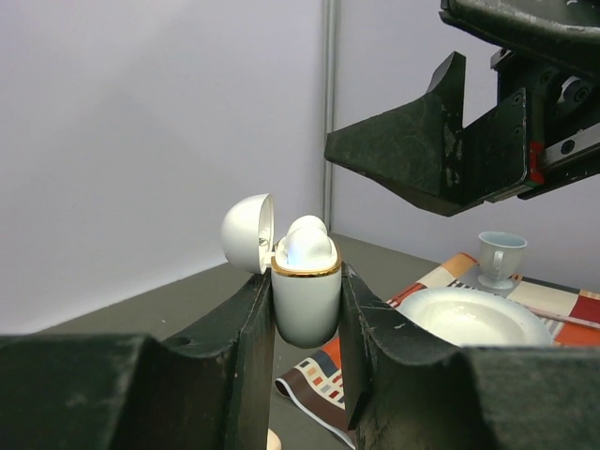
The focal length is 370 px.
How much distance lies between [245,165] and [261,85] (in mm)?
187

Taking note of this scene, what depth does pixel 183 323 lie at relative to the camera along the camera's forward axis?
0.608m

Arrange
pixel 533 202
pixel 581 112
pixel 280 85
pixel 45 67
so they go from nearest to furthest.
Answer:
1. pixel 581 112
2. pixel 45 67
3. pixel 533 202
4. pixel 280 85

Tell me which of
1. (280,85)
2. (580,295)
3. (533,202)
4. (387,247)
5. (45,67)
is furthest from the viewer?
(387,247)

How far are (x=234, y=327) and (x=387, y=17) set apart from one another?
0.948 m

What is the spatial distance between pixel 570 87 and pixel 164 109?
673 mm

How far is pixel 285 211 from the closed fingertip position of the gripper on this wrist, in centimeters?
85.3

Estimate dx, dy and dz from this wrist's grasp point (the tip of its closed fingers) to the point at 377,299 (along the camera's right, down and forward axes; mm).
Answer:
(20, 2, -45)

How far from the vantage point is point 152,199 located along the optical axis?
0.712m

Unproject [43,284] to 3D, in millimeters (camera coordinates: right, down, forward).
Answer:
(-436, 98, 604)

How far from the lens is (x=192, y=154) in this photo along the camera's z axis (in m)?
0.755

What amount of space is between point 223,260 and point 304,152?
364 mm

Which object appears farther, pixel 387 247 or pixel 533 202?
pixel 387 247

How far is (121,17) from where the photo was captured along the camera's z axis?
1.977 feet

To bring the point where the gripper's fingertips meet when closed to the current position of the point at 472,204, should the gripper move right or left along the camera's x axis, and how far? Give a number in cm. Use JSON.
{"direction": "right", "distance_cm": 8.5}

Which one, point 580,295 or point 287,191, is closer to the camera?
point 580,295

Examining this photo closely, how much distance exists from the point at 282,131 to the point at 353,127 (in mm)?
777

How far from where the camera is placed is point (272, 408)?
0.439m

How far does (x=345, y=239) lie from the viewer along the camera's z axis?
0.991 m

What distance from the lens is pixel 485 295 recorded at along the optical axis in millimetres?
613

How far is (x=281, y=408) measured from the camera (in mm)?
439

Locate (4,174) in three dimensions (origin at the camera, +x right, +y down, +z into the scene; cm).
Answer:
(-44.5, -7.5, 53.6)

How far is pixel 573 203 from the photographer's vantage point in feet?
2.235

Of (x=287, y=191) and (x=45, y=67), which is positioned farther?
(x=287, y=191)

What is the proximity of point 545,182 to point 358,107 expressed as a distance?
85.2 centimetres

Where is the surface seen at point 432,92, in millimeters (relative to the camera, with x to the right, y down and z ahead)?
(70, -73, 200)

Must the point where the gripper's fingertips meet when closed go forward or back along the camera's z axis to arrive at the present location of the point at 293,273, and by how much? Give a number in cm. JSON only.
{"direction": "back", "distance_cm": 4.3}
